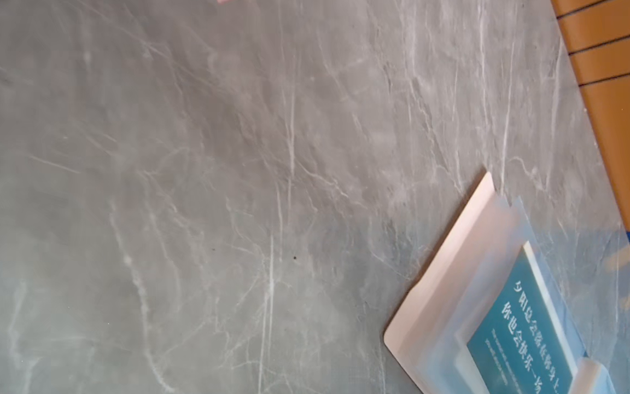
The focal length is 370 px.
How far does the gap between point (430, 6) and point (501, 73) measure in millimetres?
88

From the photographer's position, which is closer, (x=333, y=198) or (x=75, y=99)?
(x=75, y=99)

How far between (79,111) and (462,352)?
0.842 ft

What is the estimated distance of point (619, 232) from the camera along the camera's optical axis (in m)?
0.46

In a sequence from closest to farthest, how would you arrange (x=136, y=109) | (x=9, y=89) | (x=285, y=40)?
1. (x=9, y=89)
2. (x=136, y=109)
3. (x=285, y=40)

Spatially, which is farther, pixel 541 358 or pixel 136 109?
pixel 541 358

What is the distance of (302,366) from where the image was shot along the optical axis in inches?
7.68

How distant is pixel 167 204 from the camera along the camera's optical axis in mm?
153

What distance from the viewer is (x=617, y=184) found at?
49.6 centimetres

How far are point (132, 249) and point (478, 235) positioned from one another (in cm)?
23.8

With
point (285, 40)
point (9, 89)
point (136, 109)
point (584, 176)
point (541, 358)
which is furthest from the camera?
point (584, 176)

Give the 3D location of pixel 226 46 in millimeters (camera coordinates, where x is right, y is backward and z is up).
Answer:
(-43, -173, 65)

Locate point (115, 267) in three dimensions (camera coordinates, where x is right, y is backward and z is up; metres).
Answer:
(-0.082, -0.138, -0.027)

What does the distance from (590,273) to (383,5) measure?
344 millimetres

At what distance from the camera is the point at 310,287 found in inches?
7.88

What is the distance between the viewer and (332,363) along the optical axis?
208mm

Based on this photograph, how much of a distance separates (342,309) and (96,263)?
13.5 centimetres

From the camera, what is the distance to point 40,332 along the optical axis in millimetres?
120

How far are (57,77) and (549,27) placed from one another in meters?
0.38

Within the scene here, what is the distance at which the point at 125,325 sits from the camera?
139 millimetres

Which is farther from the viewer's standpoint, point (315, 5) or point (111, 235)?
point (315, 5)

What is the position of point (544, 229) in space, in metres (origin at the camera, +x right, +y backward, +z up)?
(0.193, -0.359, -0.029)

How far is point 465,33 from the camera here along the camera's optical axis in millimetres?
289
